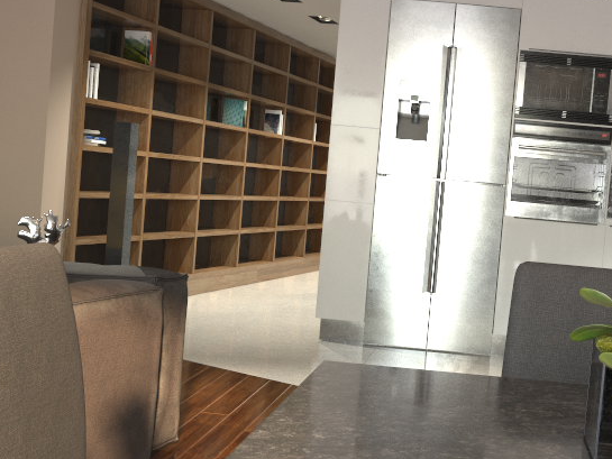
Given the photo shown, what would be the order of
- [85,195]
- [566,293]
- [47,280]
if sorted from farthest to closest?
[85,195] → [566,293] → [47,280]

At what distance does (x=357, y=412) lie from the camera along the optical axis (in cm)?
150

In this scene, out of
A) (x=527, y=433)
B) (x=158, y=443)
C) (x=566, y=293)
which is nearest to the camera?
(x=527, y=433)

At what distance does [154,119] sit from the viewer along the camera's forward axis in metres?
8.40

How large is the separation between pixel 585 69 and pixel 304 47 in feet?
15.5

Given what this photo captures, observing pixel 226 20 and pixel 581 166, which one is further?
pixel 226 20

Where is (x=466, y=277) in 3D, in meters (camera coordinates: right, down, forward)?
(1.08, 0.33, 6.59)

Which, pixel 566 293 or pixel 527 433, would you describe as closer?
pixel 527 433

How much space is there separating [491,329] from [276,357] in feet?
4.96

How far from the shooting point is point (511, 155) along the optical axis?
6.50 meters

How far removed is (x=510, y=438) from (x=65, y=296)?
761 mm

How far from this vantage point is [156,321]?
363 centimetres

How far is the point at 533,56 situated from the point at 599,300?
17.8 feet

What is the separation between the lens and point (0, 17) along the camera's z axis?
671cm

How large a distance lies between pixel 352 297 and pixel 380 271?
265mm

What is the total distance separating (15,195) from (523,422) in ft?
18.6

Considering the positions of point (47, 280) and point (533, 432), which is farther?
point (47, 280)

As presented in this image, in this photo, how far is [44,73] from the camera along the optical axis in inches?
260

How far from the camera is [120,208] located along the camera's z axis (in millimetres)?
4415

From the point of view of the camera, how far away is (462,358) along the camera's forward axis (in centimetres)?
642

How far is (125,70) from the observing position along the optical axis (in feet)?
25.6

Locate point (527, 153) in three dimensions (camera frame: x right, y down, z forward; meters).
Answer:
(1.47, -0.51, 6.48)

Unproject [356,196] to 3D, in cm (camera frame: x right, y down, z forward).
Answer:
(34, -22, 671)
